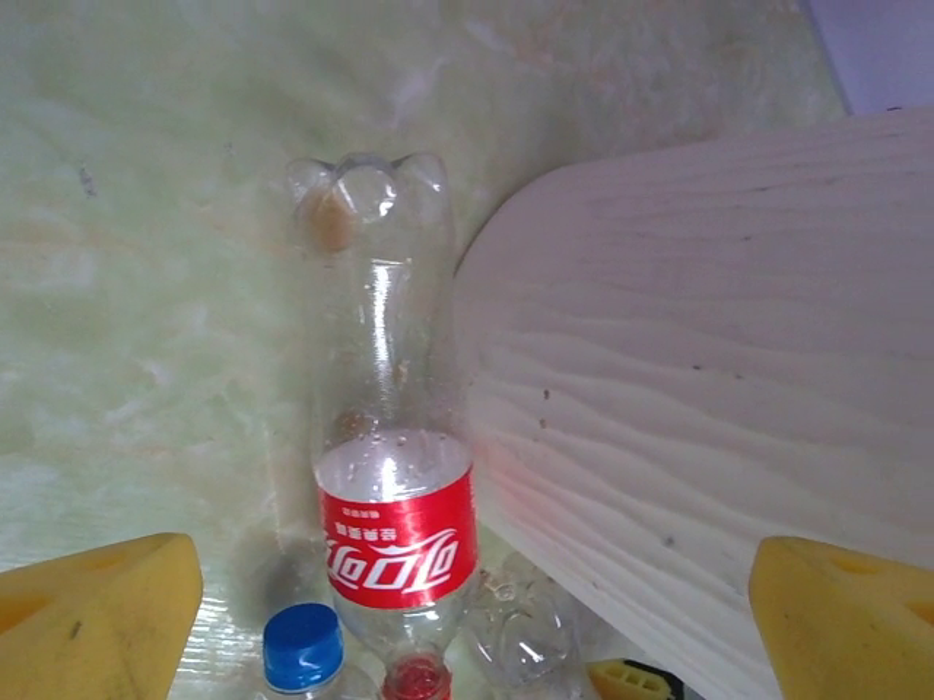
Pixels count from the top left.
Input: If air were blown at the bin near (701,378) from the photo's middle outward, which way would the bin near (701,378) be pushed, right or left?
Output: right
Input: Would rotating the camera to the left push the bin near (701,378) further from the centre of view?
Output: yes
